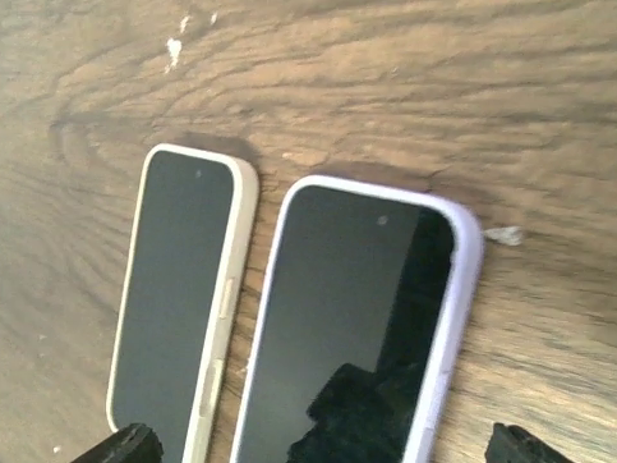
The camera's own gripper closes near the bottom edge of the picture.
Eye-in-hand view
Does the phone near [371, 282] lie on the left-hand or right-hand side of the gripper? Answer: right
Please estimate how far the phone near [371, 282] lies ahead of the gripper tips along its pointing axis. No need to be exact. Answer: 3 in
